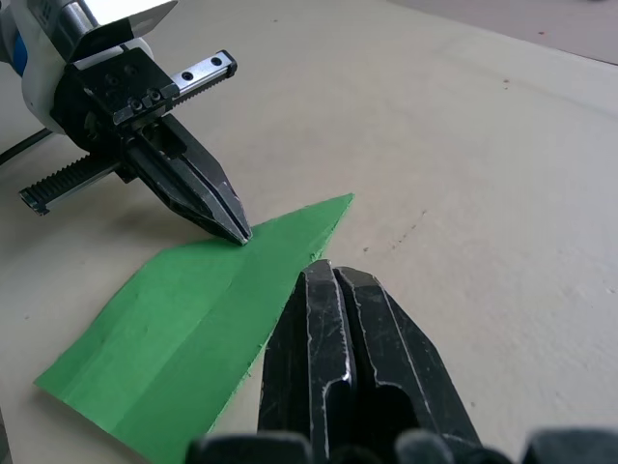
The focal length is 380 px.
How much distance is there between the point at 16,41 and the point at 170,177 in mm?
96

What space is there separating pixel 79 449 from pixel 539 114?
0.278m

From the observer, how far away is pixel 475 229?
17.6 centimetres

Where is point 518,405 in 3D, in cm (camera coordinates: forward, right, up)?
(12.6, 7.0, -5.9)

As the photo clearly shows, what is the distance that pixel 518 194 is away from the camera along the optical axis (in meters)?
0.183

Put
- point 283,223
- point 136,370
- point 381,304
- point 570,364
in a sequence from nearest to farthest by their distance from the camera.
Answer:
point 381,304
point 570,364
point 136,370
point 283,223

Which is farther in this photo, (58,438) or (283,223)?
(283,223)

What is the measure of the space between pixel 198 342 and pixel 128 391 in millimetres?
34

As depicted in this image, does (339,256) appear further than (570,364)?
Yes

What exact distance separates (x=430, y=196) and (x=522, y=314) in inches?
2.78

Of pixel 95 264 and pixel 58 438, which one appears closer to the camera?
pixel 58 438

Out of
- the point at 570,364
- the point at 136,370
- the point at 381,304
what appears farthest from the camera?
the point at 136,370

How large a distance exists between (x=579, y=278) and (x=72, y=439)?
0.691ft

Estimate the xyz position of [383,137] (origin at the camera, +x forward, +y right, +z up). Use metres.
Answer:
(0.226, 0.044, 0.054)

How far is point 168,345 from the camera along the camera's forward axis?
16.9cm

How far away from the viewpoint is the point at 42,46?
16.2 cm

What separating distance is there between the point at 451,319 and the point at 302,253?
0.073 m

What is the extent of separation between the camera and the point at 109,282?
19.5 centimetres

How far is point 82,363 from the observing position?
0.166 metres

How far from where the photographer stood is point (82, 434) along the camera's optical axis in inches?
5.82

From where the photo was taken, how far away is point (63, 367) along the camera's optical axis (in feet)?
0.545

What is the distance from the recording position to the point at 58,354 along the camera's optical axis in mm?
172

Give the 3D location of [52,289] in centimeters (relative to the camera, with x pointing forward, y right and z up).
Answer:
(19.6, -13.4, -3.2)
